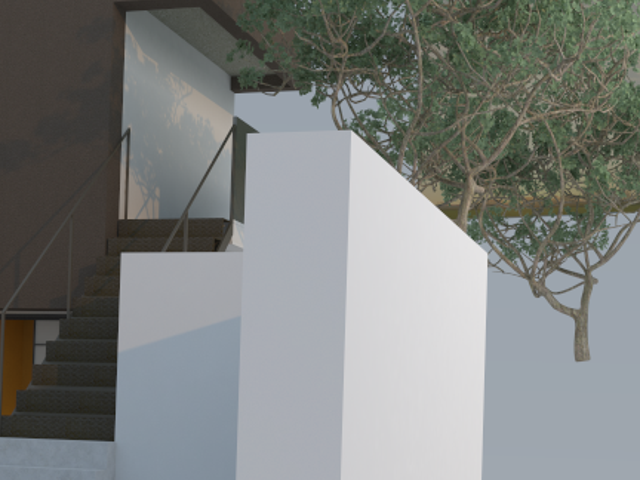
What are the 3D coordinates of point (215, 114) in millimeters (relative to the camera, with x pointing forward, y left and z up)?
(15991, 1259, 1489)

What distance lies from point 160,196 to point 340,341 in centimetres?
877

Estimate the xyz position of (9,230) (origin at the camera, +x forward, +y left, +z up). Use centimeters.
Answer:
(1318, 312, 9)

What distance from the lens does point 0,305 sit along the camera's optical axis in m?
13.1

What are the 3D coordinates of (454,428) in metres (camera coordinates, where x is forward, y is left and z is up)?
(8.48, -0.88, -1.23)

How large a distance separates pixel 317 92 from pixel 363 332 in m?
7.73

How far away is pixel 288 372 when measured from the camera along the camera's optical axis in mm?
5792

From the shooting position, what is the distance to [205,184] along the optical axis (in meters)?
15.6

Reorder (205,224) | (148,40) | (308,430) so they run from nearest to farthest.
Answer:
1. (308,430)
2. (205,224)
3. (148,40)

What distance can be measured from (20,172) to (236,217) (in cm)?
222

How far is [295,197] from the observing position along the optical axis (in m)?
5.90

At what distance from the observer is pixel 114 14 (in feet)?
43.4

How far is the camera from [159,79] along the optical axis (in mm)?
14318

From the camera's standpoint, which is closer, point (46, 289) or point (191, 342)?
point (191, 342)

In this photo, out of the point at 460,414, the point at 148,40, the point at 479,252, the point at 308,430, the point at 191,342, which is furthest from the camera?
the point at 148,40

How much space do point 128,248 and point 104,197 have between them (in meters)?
0.56

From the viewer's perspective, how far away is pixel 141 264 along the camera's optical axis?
1043cm

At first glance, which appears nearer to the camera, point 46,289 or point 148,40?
point 46,289

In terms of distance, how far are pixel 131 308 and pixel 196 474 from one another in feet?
4.68

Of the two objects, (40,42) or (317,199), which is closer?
(317,199)

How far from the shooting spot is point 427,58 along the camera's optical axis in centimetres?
1220

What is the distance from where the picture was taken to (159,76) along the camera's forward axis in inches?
564

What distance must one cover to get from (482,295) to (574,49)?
2751 millimetres
